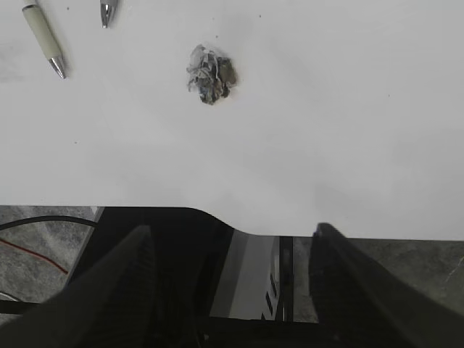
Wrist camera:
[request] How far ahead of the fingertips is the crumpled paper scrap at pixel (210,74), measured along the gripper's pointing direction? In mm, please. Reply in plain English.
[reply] Along where the gripper points, the separation between its tips and the crumpled paper scrap at pixel (210,74) is 147 millimeters.
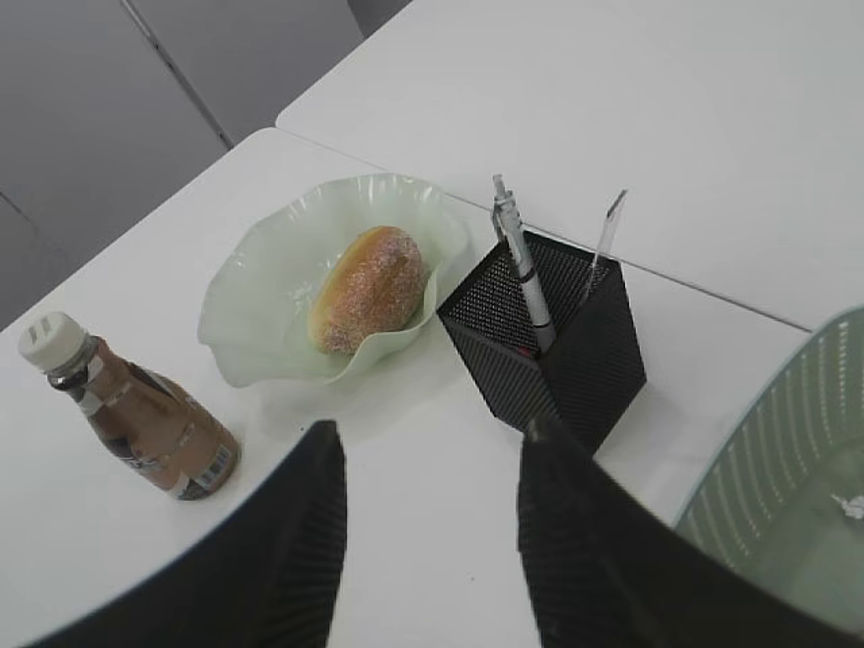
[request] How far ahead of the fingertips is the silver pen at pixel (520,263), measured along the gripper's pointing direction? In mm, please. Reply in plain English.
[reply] Along where the gripper points, the separation between its tips and the silver pen at pixel (520,263) is 246 millimeters.
